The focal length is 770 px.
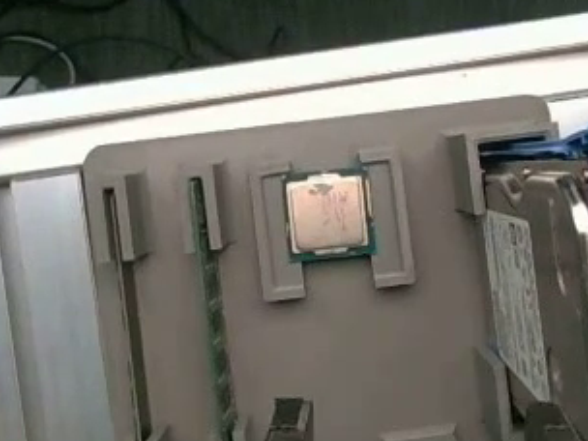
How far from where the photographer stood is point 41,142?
1.152ft

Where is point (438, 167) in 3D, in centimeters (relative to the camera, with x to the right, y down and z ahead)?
(6.3, -2.3, 33.3)

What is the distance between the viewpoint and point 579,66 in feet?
1.106

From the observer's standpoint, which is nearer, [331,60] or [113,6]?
[331,60]

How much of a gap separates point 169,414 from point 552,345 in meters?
0.181

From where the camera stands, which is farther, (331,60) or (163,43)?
(163,43)

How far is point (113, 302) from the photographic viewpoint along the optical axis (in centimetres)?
34.2

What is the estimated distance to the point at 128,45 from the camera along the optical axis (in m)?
1.171

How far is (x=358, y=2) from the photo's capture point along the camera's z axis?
1144 millimetres

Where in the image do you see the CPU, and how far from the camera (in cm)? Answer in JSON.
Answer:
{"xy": [325, 213], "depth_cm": 32.6}

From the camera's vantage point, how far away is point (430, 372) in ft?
1.114

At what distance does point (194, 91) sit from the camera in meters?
0.345

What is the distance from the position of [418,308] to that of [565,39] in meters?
0.139

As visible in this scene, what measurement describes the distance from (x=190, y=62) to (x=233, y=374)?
0.886 m

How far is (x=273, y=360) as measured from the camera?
13.51 inches

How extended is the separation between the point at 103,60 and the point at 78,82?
5.0 cm

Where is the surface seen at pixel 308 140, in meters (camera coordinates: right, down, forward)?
(0.007, -0.035, 0.336)
